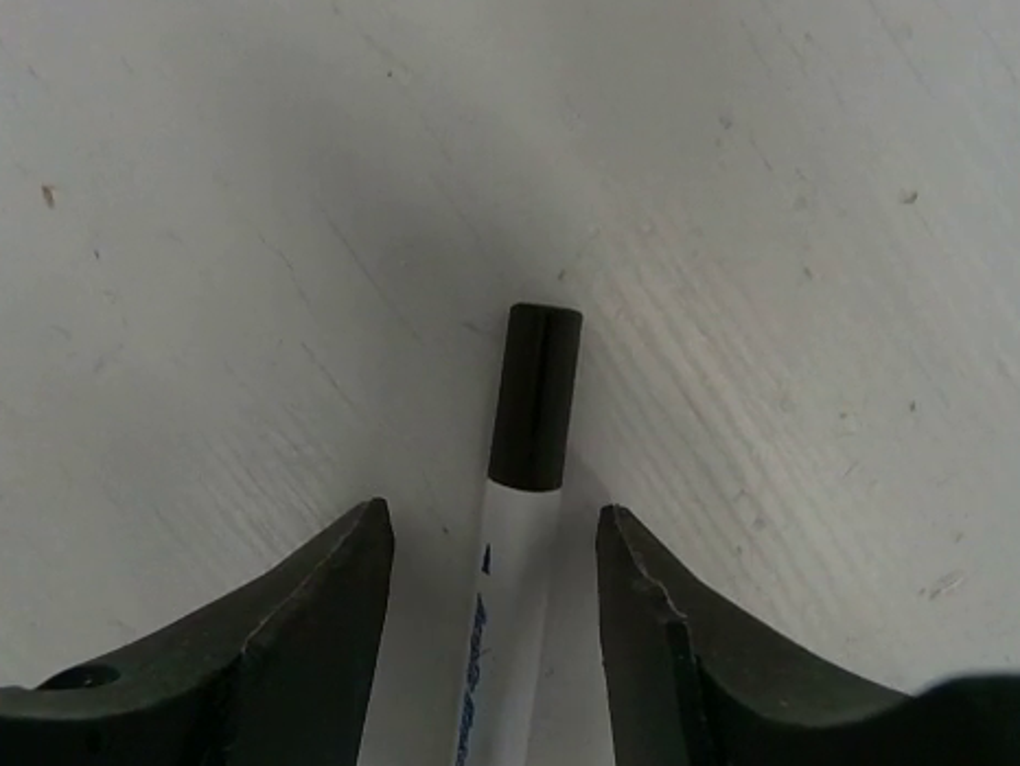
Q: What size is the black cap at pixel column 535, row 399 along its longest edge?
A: 3.0 centimetres
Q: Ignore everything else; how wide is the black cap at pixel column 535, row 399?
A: 1.2 centimetres
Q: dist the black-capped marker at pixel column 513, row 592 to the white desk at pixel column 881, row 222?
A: 8.9 centimetres
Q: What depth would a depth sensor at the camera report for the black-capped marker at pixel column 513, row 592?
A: 14.4 centimetres
